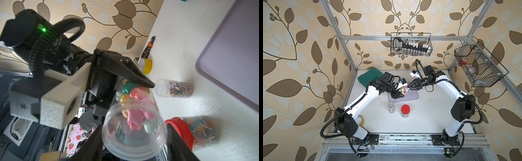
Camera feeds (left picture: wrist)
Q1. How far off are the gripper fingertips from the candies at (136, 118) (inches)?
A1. Something like 0.5 inches.

